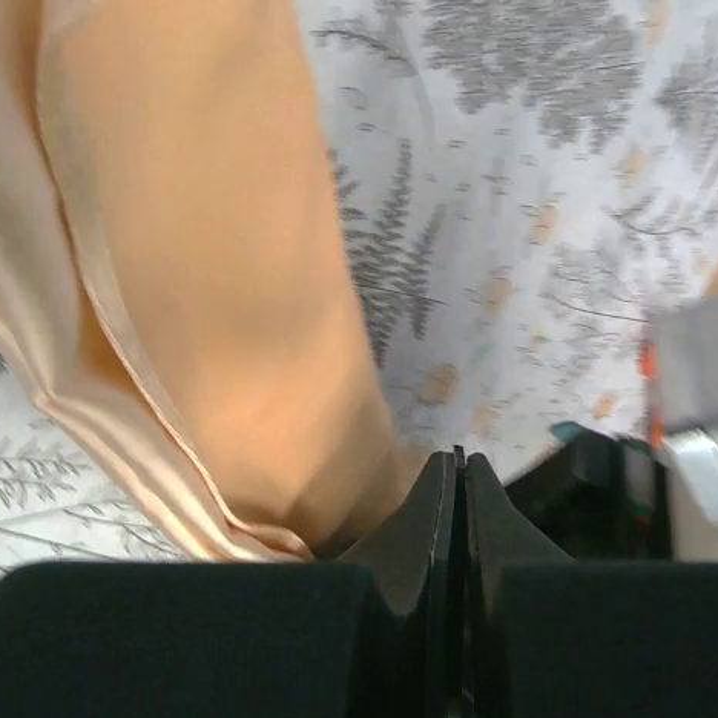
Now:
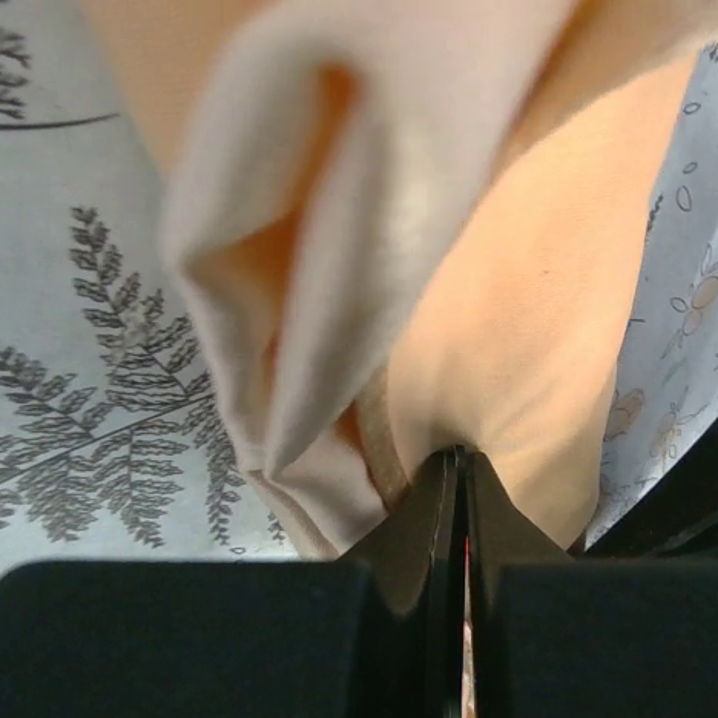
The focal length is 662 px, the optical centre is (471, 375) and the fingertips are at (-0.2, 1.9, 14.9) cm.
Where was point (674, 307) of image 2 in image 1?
[468, 297]
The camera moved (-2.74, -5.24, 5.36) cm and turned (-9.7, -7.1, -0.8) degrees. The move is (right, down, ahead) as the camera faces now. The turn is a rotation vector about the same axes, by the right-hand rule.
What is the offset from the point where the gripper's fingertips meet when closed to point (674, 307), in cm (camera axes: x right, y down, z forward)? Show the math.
Match in image 1: (468, 297)
Lens distortion: small
With the camera's turn undone = (468, 297) rotated by (9.7, 7.1, 0.8) degrees = (554, 179)
Disparity in y = 179 - 307 = -128 px
Pixels from centre = 179 - 375 = -196 px
Depth = (focal length × move down - pixels from centre × move ahead) / disparity = (662 × (-5.24) - (-196) × 5.36) / (-128) = (-3468.88 - (-1050.56)) / (-128) = -2418.32 / (-128) = 18.9 cm
Right of the camera = (x - centre x) × depth / focal length = (674 - 471) × 18.9 / 662 = 5.8 cm
Down from the camera = (y - centre y) × depth / focal length = (307 - 375) × 18.9 / 662 = -1.9 cm
From the fingertips = (right, down, depth) - fingertips = (5.8, -1.9, 18.9) - (-0.2, 1.9, 14.9) = (6.0, -3.8, 4.0) cm
Between the fingers? no
